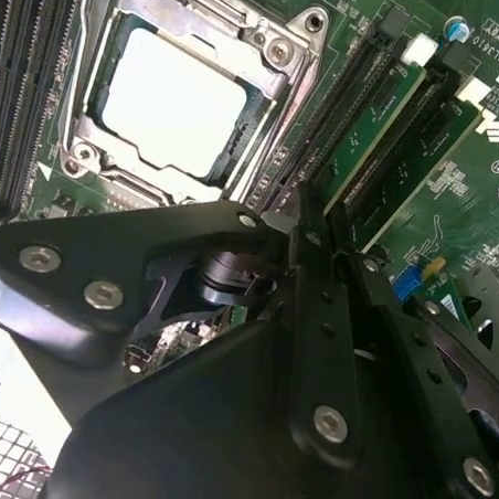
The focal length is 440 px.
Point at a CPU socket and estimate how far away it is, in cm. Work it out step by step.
Pixel: (191, 82)
Endpoints: (74, 63), (295, 116)
Size in the image = √((295 - 74)² + (116 - 63)²) = 227 px
True size ≈ 7.9 cm
Depth = focal length × true size / size in the image = 440 × 7.9 / 227 = 15.3 cm
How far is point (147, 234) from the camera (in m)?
0.093
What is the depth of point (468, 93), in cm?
12.7
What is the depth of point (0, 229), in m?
0.075
